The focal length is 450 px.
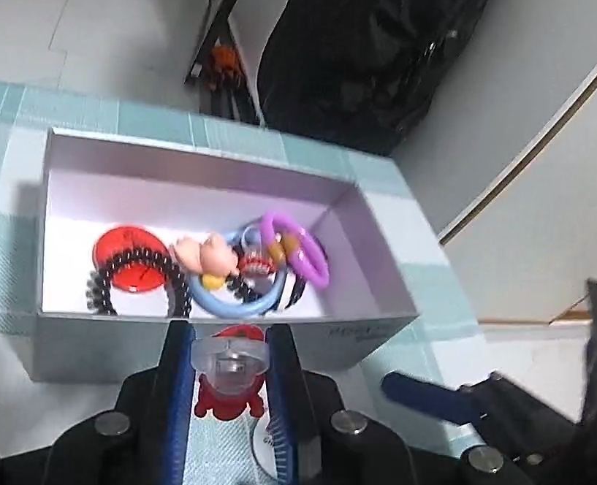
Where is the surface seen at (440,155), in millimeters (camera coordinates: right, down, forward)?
(193, -113, 576)

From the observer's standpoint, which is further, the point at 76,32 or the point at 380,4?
the point at 76,32

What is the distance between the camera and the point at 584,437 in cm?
13.7

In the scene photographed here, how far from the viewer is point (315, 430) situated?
7.9 cm

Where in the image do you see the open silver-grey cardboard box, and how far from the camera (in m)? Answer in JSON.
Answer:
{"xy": [109, 345], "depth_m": 0.152}

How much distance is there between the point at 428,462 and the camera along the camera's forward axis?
7.3 centimetres

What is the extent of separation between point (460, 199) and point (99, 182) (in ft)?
1.496

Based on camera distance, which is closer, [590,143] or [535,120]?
[535,120]

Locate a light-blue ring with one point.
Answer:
[226,308]

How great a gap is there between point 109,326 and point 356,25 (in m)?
0.475

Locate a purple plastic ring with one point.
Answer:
(296, 247)

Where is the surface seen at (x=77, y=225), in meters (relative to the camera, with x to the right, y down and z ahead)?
(-0.118, -0.009, 0.221)

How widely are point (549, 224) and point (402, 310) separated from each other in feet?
1.755

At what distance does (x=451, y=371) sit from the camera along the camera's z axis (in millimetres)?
307

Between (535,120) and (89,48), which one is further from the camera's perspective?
(89,48)

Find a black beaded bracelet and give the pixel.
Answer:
(103,285)

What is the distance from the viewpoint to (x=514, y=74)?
1.556ft

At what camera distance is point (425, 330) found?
0.320 meters

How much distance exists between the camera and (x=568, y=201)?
1.958ft

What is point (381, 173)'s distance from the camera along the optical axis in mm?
432

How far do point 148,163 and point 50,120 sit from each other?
0.360ft
